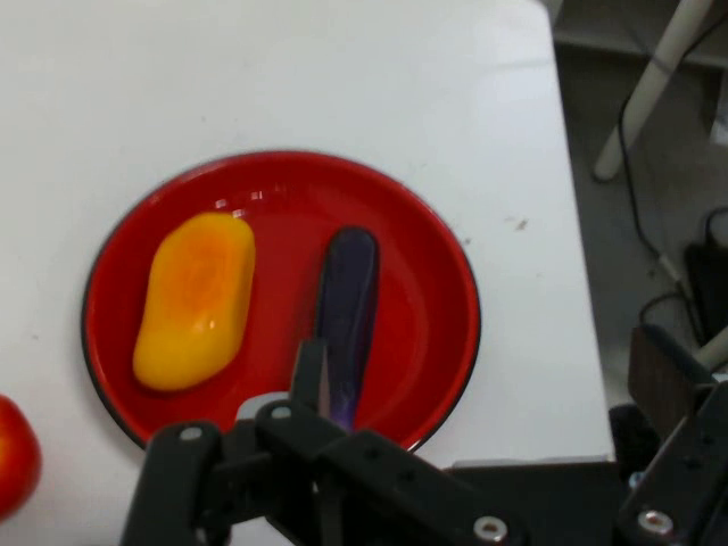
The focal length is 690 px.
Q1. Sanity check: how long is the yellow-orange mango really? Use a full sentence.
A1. The longest side of the yellow-orange mango is approximately 11.7 cm.

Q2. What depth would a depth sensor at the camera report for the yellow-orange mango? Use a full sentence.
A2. From the lens, the yellow-orange mango is about 40.4 cm away.

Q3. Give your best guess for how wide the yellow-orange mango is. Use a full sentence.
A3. The yellow-orange mango is approximately 6.0 cm in width.

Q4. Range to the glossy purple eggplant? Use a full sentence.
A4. The glossy purple eggplant lies at roughly 41.8 cm from the camera.

